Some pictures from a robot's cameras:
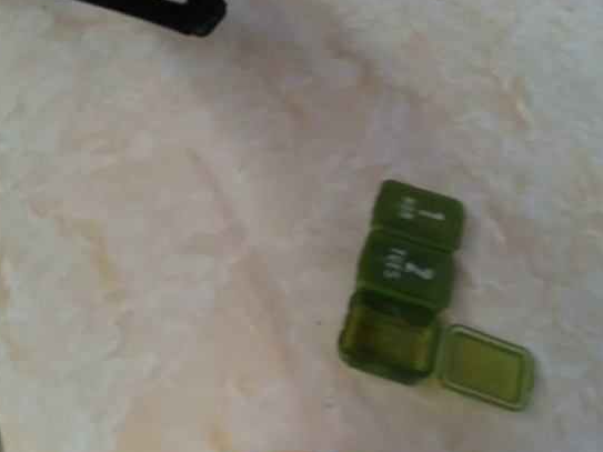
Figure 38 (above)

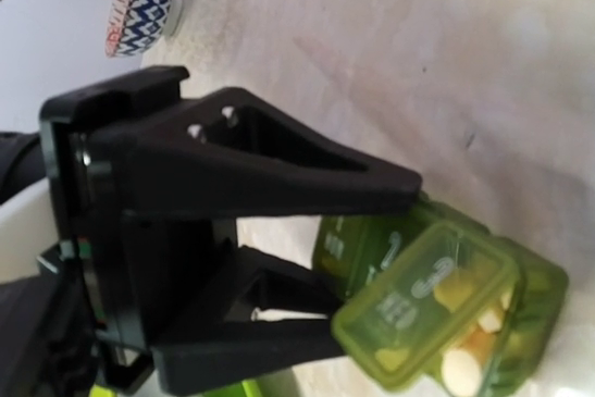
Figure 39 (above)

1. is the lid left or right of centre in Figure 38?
Right.
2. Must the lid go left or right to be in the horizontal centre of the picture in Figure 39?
Left.
